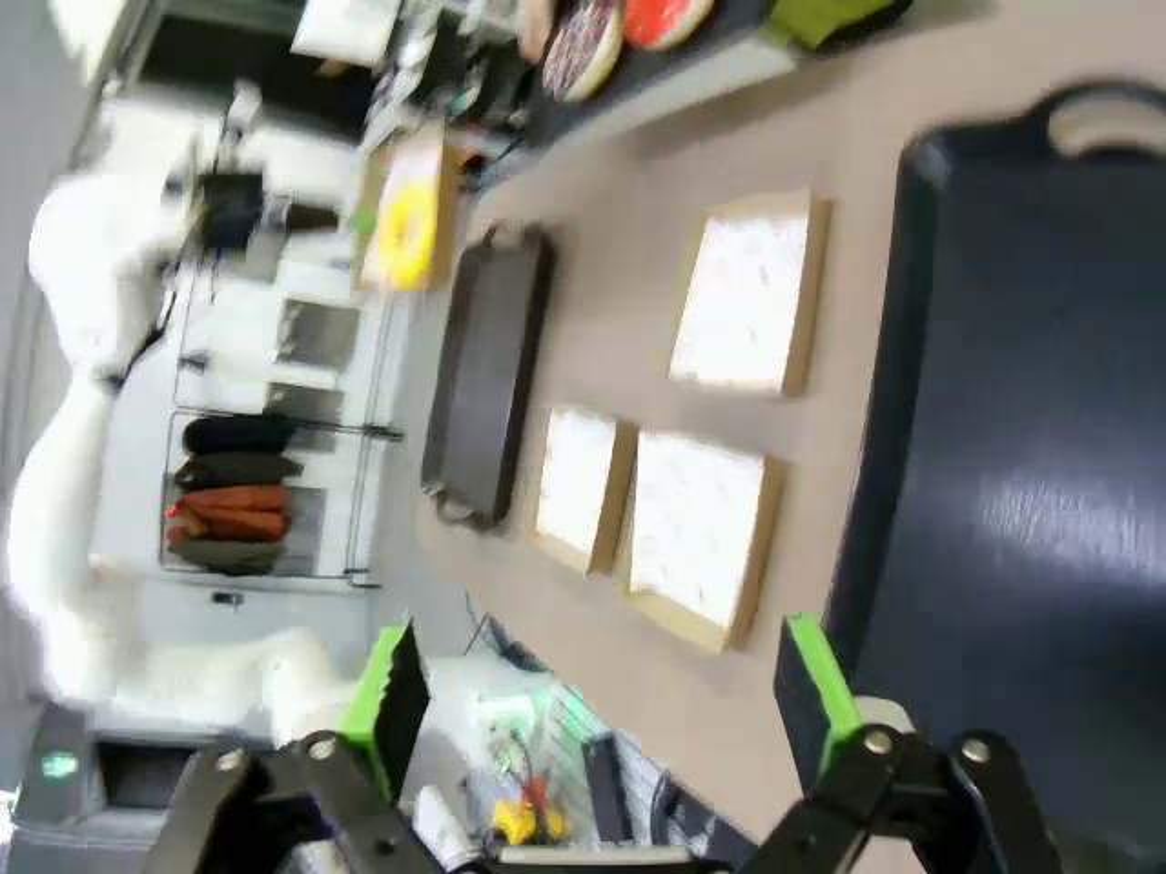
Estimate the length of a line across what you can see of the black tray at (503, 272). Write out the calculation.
Real size: about 41.7 cm
Edge pixels: (458, 523), (511, 229)
Size in the image = sqrt((511 - 458)^2 + (523 - 229)^2) = 299 px
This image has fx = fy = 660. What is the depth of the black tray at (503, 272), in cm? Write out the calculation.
Distance from the camera = focal length * real size / size in the image = 660 * 41.7 / 299 = 92.0 cm
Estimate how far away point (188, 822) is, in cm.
7.6
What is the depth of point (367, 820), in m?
0.08
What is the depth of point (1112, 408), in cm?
25.9
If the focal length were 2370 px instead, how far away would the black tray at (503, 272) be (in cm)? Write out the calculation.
Distance from the camera = focal length * real size / size in the image = 2370 * 41.7 / 299 = 330.5 cm
